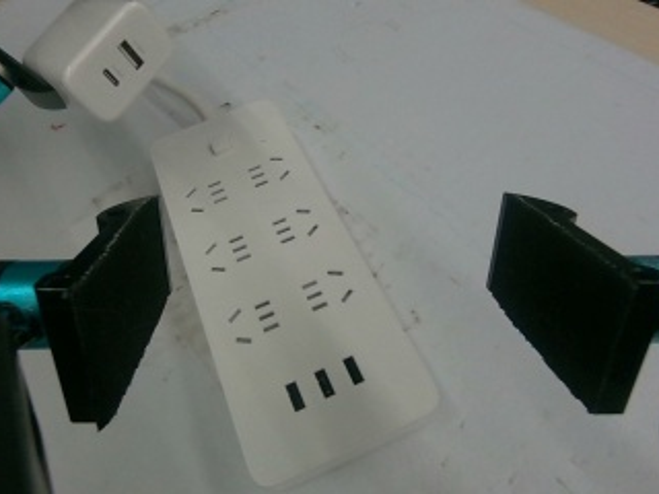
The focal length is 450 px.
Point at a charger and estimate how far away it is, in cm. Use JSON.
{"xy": [99, 48], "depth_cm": 17.9}
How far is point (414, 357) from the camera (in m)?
0.197
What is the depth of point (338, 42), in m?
0.363
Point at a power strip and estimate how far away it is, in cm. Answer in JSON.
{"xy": [291, 299], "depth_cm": 21.9}
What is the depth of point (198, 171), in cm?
26.9
